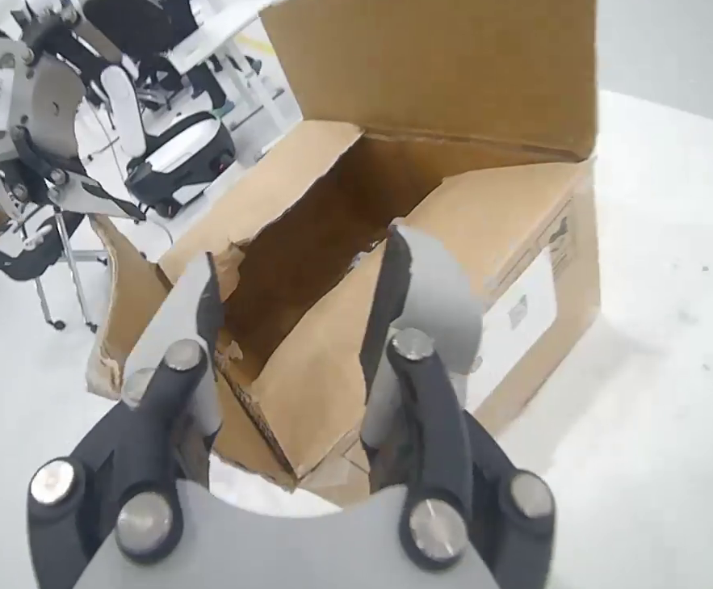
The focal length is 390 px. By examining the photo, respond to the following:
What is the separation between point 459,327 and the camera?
95 millimetres

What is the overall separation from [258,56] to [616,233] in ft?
12.891

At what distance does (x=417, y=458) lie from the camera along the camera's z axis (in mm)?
69

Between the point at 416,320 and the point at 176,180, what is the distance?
229.9cm

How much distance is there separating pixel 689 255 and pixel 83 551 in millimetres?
416

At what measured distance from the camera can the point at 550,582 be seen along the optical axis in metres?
0.257

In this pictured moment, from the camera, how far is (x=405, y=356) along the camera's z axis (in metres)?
0.085

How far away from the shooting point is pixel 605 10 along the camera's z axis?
61.71 inches

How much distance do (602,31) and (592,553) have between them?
189.3 centimetres

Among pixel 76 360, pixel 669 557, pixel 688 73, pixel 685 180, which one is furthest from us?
pixel 76 360

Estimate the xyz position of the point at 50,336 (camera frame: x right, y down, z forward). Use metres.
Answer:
(-1.768, 0.262, 1.994)

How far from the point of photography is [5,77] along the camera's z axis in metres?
0.178

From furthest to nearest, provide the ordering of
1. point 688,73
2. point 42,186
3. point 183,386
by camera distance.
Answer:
point 688,73 > point 42,186 > point 183,386

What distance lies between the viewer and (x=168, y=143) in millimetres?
2014

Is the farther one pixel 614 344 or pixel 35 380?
pixel 35 380

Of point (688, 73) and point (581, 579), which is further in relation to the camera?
point (688, 73)

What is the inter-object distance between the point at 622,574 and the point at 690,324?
0.175 m

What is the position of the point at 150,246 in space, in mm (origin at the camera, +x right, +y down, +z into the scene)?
(-1221, -262, 2104)

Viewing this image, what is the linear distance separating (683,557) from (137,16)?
0.443 m

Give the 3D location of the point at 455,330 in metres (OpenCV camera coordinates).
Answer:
(0.022, 0.009, 0.095)

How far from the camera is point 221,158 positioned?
2119mm

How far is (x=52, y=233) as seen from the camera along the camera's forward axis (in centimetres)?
165.5

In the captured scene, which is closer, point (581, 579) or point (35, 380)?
point (581, 579)
